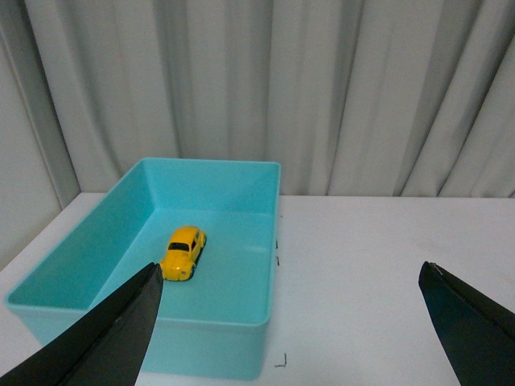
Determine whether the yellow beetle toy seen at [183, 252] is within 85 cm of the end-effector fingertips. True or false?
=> True.
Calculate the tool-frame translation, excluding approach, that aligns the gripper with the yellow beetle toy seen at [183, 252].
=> Left: 10.5 cm, down: 20.4 cm.
